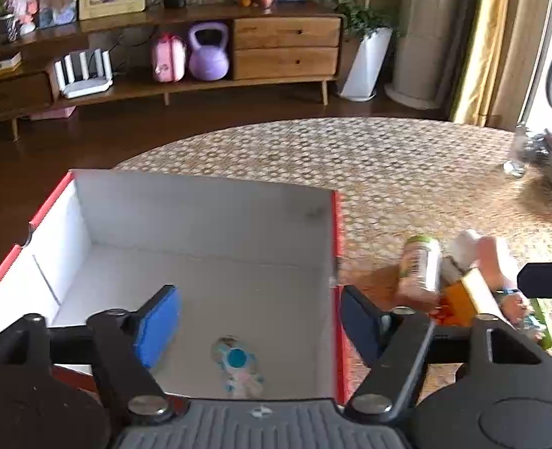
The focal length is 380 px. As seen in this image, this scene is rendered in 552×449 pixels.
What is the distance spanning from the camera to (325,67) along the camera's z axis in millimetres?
1713

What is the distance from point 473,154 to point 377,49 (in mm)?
1331

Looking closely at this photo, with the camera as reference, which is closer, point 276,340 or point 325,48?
point 276,340

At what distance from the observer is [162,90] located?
160.0 cm

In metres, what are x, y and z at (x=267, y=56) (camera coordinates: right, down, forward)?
(-0.034, -0.753, 1.608)

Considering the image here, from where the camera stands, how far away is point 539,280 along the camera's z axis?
5.53 inches

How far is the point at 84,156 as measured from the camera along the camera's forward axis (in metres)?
1.47

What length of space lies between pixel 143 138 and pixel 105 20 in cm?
59.6

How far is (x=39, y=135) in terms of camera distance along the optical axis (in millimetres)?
1566

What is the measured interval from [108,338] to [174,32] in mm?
1773

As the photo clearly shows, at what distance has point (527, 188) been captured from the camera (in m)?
0.57

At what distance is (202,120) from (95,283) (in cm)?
143.0

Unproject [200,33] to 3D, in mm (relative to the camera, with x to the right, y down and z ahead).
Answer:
(-334, -853, 1543)

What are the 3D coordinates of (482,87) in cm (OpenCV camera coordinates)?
(104.5, -66.7, 162.7)

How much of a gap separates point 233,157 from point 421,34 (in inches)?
62.70

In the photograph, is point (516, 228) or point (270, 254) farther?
point (516, 228)

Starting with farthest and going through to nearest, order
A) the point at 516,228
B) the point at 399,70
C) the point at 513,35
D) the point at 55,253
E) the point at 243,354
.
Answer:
1. the point at 399,70
2. the point at 513,35
3. the point at 516,228
4. the point at 55,253
5. the point at 243,354

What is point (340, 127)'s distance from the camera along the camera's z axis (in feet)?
2.23

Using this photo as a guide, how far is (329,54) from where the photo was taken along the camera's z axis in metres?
1.67

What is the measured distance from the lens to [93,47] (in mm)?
1536

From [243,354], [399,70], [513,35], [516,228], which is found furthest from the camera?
[399,70]

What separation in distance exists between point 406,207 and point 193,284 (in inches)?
12.08
